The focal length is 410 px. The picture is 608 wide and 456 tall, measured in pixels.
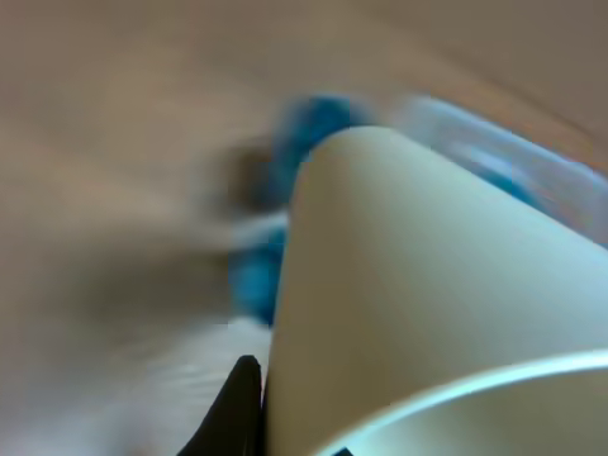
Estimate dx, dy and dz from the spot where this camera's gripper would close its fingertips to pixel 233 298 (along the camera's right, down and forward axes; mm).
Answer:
(-72, 46, 372)

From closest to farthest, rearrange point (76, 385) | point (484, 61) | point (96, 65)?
point (76, 385), point (96, 65), point (484, 61)

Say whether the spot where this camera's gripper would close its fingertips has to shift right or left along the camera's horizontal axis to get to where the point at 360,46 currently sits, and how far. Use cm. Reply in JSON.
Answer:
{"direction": "right", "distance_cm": 8.3}

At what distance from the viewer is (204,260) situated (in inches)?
18.08

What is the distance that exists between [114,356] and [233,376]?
401 millimetres

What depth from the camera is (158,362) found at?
433 millimetres

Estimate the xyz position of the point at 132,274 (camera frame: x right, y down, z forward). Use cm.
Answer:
(-18.6, 5.0, 43.2)

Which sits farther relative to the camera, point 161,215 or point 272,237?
point 272,237

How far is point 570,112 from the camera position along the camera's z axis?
0.65m

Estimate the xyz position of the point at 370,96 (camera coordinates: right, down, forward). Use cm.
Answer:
(8.7, -17.3, 55.2)

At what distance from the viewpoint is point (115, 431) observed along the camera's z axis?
412 mm

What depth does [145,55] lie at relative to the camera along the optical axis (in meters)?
0.46

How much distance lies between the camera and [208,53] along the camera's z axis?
48.4cm

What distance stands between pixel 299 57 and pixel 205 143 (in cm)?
16.8

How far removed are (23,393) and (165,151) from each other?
0.950 feet

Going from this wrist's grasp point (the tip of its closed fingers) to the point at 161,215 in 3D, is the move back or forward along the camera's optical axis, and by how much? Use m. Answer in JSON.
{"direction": "forward", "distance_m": 0.353}

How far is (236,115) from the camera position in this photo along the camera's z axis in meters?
0.49

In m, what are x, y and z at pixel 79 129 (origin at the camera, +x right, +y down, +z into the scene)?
(-0.244, -0.107, 0.427)

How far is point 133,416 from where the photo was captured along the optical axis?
41.9 cm

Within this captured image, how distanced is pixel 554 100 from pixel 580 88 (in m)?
0.04

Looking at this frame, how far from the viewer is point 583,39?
0.54 m

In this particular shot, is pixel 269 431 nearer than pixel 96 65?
Yes

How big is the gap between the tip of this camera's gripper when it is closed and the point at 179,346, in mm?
382

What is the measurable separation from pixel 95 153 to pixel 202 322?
21.9 cm

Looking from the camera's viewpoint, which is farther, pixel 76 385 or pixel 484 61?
pixel 484 61

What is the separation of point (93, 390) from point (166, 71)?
36.0 cm

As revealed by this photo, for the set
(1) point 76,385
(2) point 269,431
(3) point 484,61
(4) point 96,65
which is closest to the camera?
(2) point 269,431
